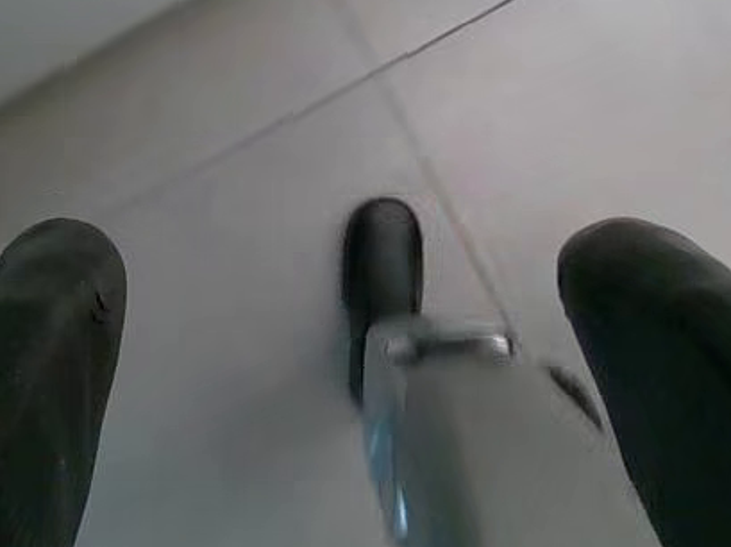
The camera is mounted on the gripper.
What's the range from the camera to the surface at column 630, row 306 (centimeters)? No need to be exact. Depth: 9 cm.
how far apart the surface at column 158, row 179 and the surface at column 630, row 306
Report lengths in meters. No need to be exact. I'd say 0.57 m.
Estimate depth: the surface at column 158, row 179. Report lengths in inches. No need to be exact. Estimated at 24 in.
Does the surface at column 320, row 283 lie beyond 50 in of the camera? No
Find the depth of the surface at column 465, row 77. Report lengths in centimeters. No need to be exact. Estimated at 62 cm.
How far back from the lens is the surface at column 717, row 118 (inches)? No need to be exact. Maybe 25 in.
